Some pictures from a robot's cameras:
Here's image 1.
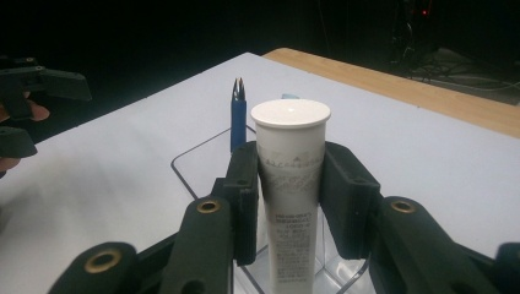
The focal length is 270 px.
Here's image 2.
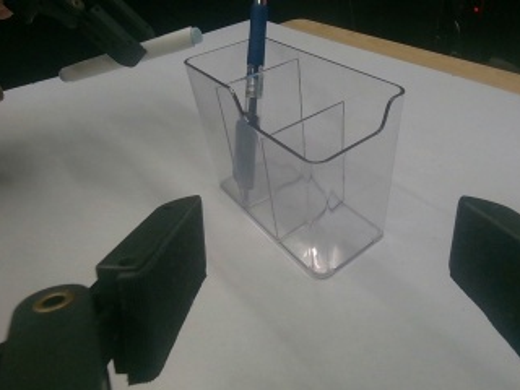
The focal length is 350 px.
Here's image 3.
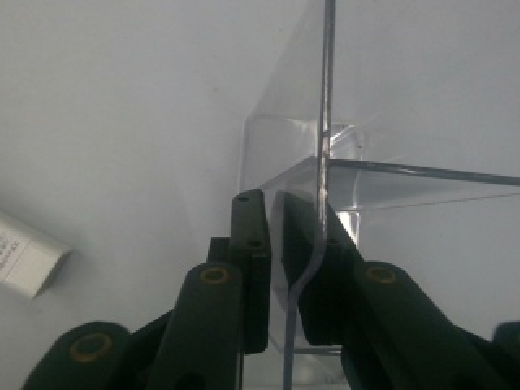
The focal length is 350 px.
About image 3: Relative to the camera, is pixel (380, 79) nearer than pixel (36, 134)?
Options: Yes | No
No
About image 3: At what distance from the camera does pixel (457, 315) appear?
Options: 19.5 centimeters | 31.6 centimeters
19.5 centimeters
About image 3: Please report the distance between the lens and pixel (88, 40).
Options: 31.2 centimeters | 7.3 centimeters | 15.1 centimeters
15.1 centimeters
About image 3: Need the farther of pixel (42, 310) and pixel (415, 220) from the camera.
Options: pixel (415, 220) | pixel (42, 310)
pixel (415, 220)
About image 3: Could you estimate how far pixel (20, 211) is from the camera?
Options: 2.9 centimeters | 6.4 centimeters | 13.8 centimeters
13.8 centimeters
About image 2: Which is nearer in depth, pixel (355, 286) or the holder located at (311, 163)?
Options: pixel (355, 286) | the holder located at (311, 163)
the holder located at (311, 163)
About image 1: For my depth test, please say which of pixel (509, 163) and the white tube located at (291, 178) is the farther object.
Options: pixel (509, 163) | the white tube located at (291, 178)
pixel (509, 163)
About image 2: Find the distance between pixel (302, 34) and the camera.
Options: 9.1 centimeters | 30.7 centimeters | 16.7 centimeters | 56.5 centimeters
56.5 centimeters
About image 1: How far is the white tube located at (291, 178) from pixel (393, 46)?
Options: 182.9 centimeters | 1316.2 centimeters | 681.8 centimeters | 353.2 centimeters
182.9 centimeters
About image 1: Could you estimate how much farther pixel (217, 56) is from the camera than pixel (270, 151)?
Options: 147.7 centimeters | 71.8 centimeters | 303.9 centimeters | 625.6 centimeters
71.8 centimeters
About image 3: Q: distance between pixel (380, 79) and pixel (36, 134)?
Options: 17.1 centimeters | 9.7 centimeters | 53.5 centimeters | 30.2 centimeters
17.1 centimeters
